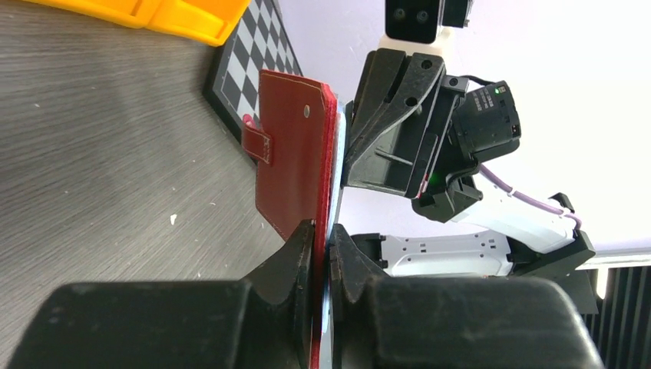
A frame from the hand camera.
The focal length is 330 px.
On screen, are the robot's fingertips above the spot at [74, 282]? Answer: Yes.
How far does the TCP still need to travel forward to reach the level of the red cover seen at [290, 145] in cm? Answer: Approx. 2.7 cm.
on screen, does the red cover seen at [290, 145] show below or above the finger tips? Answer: In the camera image, the red cover seen at [290, 145] is above the finger tips.
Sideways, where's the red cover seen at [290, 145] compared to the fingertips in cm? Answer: About 1.2 cm left, I think.
